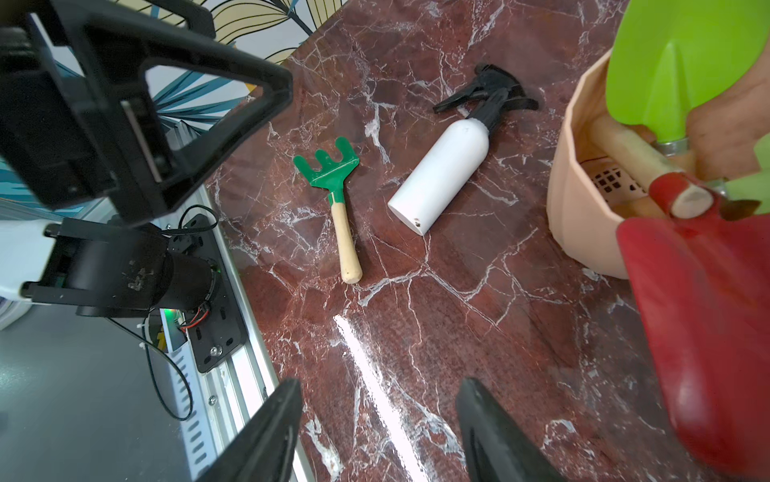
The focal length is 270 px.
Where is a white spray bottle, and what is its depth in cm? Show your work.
Location: (423, 196)
Endpoints: (392, 211), (513, 77)
Size in pixels = √((513 - 392)² + (211 - 77)²) = 181 px
True size ≈ 17.9 cm
Depth = focal length · true size / size in pixels = 270 · 17.9 / 181 = 26.7 cm
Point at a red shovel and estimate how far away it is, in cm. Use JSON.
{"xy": [699, 262], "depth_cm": 11.5}
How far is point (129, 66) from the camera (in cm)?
8.1
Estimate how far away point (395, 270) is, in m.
0.292
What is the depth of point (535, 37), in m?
0.311
